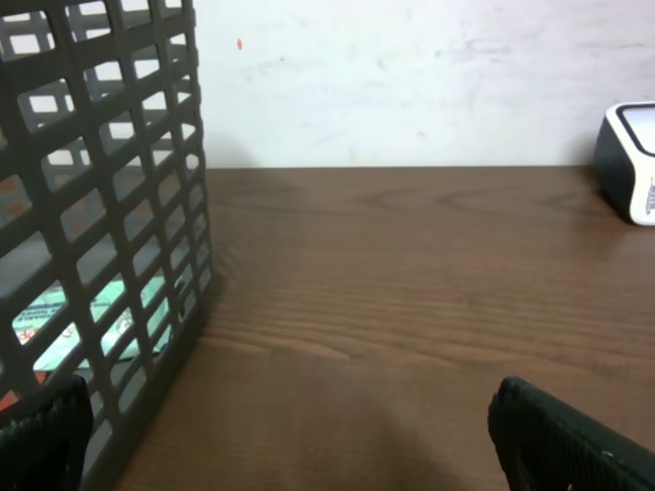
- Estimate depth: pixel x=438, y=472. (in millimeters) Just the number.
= 252
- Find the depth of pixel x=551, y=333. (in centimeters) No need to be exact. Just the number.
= 34
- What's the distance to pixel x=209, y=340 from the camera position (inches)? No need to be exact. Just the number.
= 14
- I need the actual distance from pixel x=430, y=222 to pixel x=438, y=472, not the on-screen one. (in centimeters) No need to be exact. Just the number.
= 28
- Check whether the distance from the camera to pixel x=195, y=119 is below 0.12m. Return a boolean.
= false
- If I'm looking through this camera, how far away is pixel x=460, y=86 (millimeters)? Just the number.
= 557
